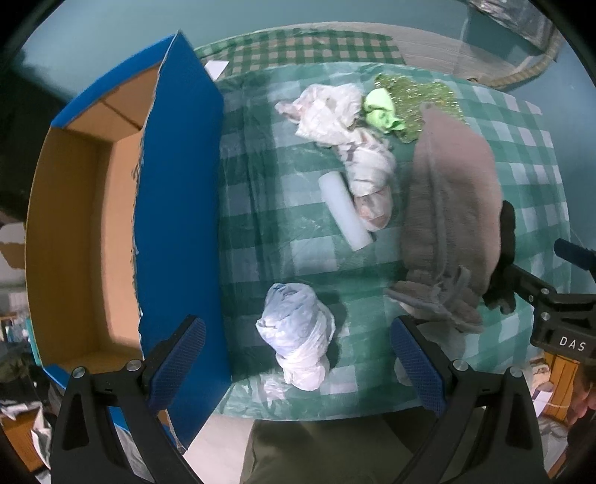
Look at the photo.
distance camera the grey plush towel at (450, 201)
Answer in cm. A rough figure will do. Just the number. 15
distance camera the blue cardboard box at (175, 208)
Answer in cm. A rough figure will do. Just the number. 13
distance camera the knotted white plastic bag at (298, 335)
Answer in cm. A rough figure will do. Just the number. 14
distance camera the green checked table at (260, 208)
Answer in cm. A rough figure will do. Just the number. 20
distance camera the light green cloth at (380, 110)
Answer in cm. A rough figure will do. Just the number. 17
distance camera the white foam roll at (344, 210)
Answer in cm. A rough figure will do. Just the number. 18
